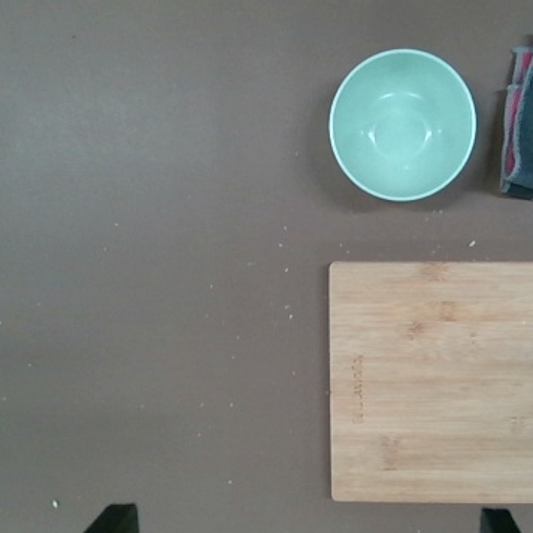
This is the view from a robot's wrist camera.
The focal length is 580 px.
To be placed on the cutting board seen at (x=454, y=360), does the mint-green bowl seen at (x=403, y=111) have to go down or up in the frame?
down
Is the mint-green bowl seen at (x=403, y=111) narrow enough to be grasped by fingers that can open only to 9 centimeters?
No
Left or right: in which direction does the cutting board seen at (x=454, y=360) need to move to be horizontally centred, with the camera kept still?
left
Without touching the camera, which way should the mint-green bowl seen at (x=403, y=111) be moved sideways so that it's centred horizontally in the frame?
left
